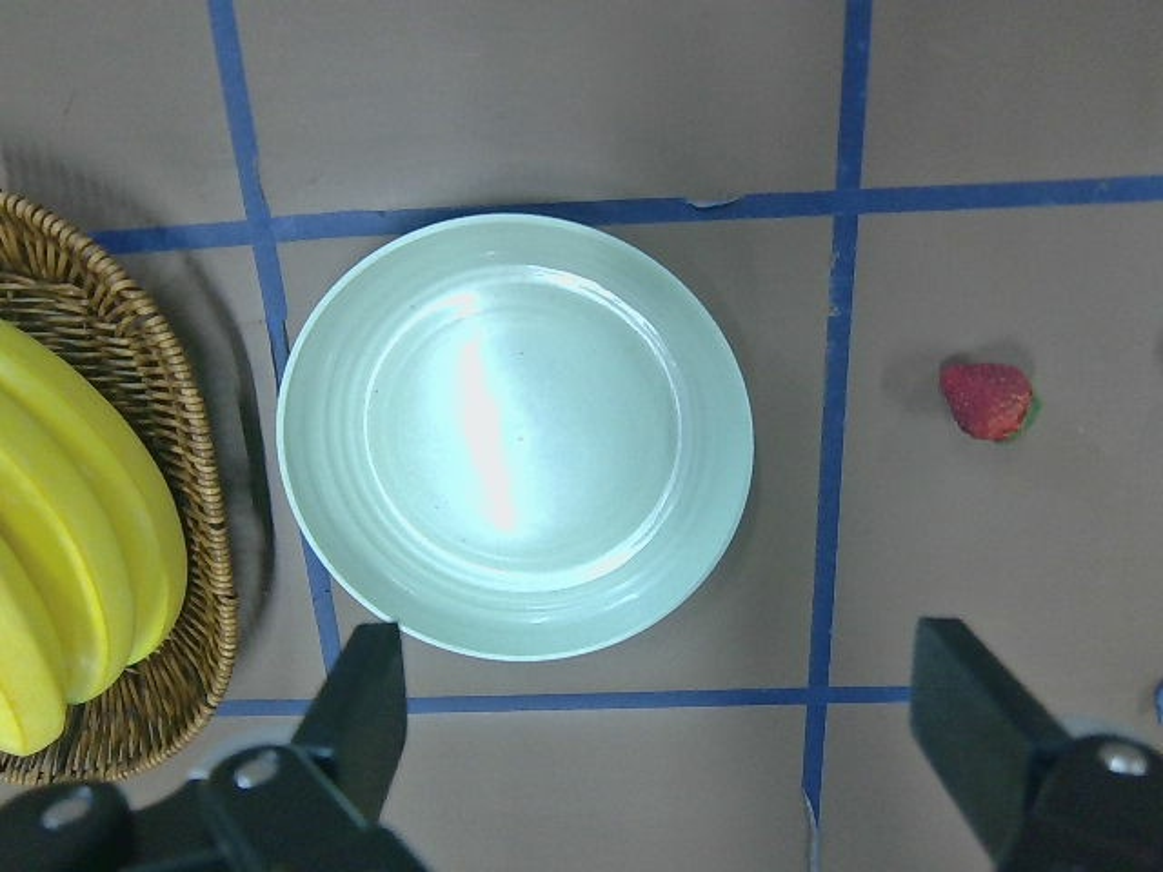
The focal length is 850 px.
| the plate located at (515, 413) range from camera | 36.4 cm. |
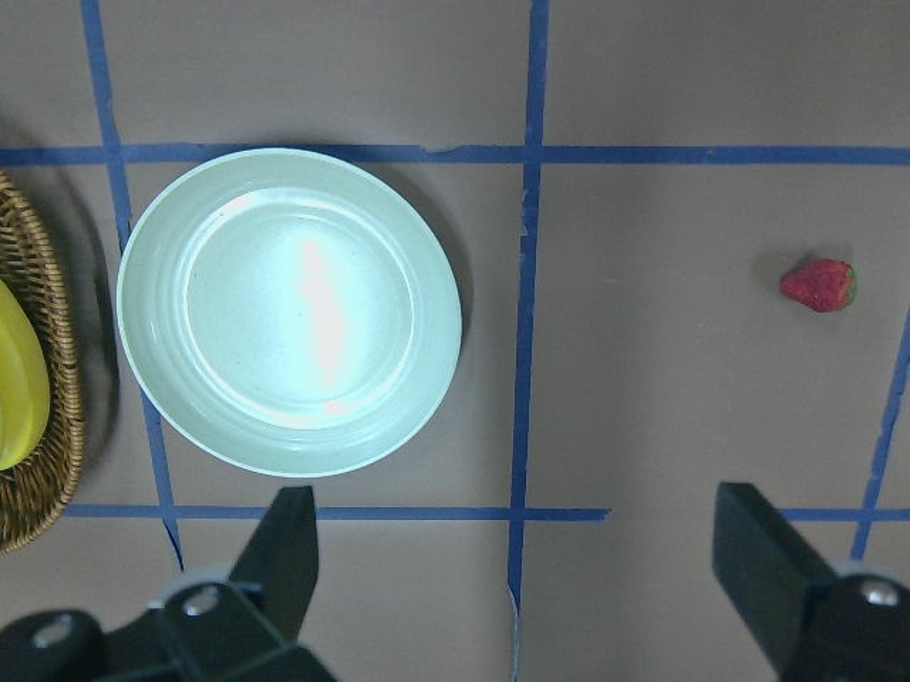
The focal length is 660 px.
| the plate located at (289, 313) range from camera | 39.8 cm. |
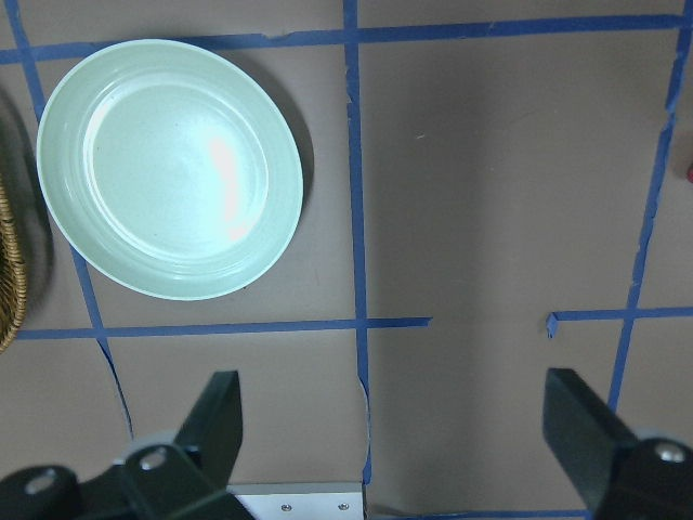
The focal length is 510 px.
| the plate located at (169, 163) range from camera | 38.9 cm. |
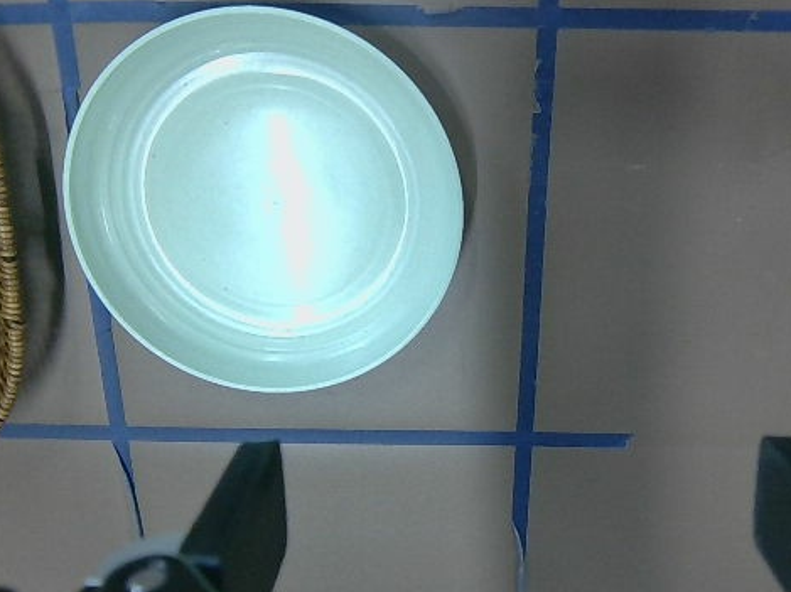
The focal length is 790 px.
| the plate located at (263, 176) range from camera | 40.2 cm. |
